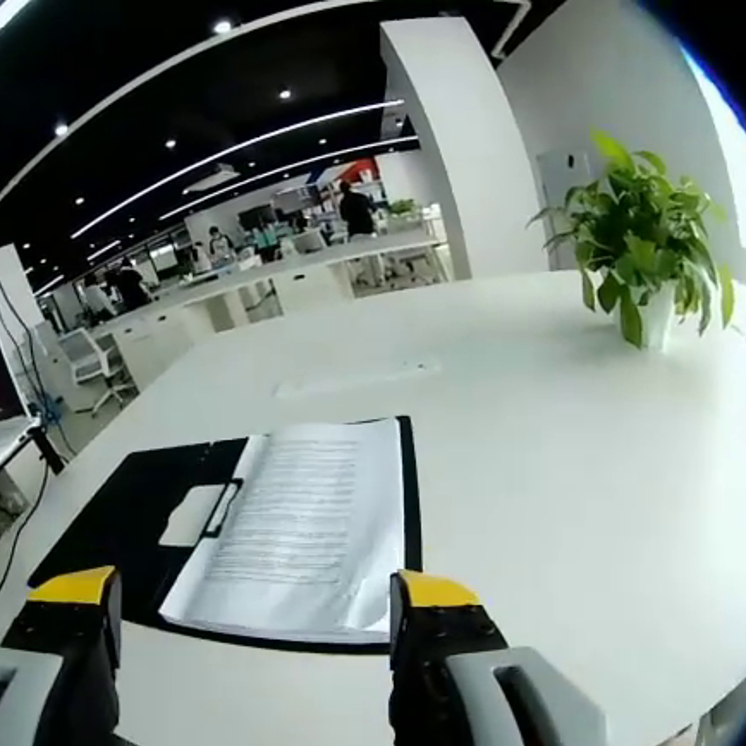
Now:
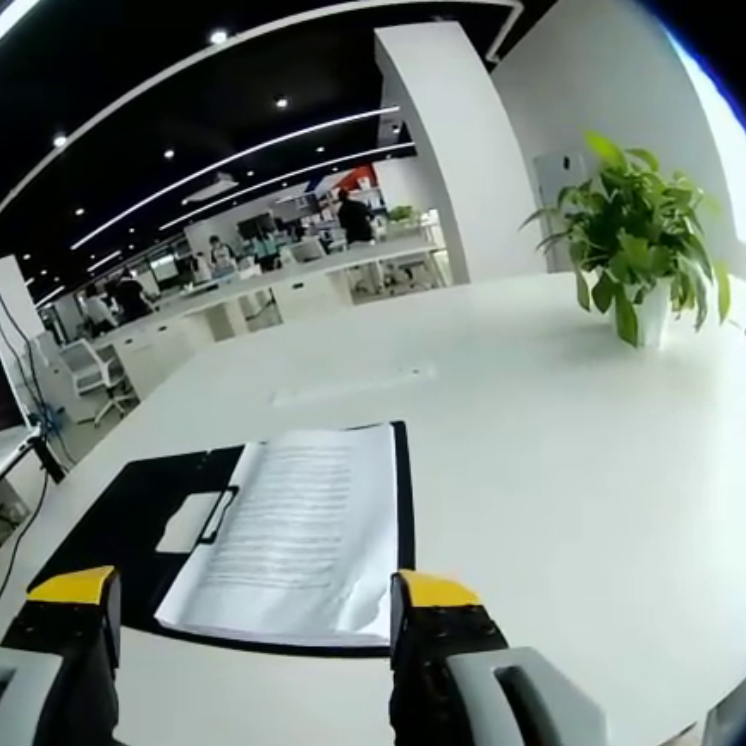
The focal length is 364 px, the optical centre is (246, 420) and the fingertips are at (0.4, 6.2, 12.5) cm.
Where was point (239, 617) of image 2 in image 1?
[246, 613]
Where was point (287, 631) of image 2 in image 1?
[295, 627]
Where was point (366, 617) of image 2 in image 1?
[375, 614]
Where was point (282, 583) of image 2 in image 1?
[289, 579]
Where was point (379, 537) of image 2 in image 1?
[385, 533]
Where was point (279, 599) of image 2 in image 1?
[286, 594]
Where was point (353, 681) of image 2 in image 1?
[360, 678]
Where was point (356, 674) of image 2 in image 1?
[364, 671]
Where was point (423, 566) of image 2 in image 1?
[429, 564]
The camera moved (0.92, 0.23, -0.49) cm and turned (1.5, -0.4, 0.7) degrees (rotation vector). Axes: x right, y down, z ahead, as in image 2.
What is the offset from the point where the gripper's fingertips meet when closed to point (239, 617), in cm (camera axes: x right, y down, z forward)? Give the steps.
Same point in image 1: (246, 613)
Lens distortion: significant, but it mostly cancels in the depth
With the camera's turn undone = (246, 613) rotated by (-1.5, 0.4, -0.7) degrees = (251, 625)
Shift in x = 251 - 239 = 12 px
Pixels from centre = 251 - 246 = 5 px
Depth = (focal length · move right - pixels from centre · move ahead) / shift = (364 · 0.92 - 5 · (-0.49)) / 12 = (334.88 - (-2.45)) / 12 = 337.33 / 12 = 28.1 cm
Right of the camera ≈ -0.6 cm
Down from the camera ≈ 17.1 cm
Offset = (right, down, depth) - fingertips = (-0.6, 17.1, 28.1) - (0.4, 6.2, 12.5) = (-1.0, 10.9, 15.6) cm
Is that point where the fingertips would close? no
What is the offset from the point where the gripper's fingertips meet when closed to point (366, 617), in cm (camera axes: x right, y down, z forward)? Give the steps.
Same point in image 1: (375, 614)
Lens distortion: too large to triangulate
Estimated depth ≈ 23.3 cm
Right of the camera ≈ 9.0 cm
Down from the camera ≈ 14.8 cm
Offset = (right, down, depth) - fingertips = (9.0, 14.8, 23.3) - (0.4, 6.2, 12.5) = (8.6, 8.6, 10.8) cm
Is that point where the fingertips would close? no
